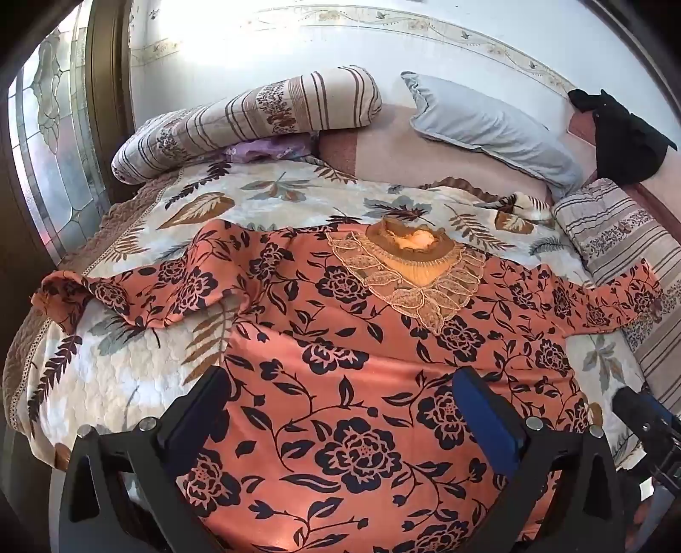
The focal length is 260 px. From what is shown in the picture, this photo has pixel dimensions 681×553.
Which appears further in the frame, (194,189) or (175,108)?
(175,108)

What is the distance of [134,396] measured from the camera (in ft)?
0.677

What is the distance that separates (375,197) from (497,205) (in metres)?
0.349

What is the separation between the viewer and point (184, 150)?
504 millimetres

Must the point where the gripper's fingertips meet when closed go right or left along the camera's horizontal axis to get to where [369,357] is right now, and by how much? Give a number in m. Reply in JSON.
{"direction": "right", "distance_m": 0.030}

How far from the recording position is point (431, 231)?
1.487 ft

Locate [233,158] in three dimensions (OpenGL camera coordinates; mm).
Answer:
(-268, 340, -560)

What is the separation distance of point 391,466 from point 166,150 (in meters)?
0.764

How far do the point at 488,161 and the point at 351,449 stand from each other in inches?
29.91

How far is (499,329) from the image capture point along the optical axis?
0.327m

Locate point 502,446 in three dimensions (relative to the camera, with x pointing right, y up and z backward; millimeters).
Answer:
(52, -50, -61)

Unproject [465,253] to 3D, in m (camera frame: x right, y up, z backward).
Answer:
(0.230, 0.071, -0.437)

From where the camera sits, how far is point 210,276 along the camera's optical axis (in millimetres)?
275

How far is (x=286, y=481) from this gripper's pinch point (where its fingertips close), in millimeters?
145

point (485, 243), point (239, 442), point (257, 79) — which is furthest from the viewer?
point (257, 79)

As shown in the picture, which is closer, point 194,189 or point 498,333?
point 498,333

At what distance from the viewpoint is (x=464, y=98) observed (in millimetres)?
472

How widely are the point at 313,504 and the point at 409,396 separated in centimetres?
14.2

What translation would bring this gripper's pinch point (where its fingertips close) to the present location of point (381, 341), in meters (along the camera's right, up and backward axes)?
(0.048, -0.023, -0.167)

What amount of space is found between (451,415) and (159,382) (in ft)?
1.030

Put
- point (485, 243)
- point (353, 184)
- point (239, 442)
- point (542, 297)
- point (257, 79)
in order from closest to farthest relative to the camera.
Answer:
point (239, 442) < point (542, 297) < point (485, 243) < point (353, 184) < point (257, 79)

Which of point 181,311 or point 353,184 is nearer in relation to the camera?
point 181,311

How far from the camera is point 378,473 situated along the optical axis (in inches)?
7.48

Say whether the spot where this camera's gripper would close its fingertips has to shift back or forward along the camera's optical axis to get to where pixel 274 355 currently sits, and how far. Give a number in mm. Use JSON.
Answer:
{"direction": "forward", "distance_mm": 133}

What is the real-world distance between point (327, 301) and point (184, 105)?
1.061m

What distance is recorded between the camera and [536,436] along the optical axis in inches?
2.06

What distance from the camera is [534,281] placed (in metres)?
0.409
